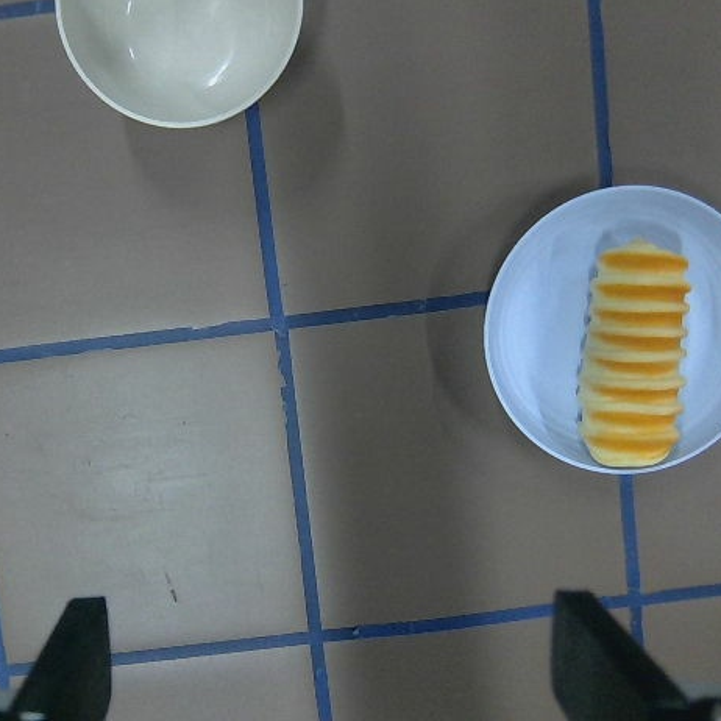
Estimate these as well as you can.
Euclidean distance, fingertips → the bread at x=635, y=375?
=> 15.7 inches
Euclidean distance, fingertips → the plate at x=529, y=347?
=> 16.0 inches
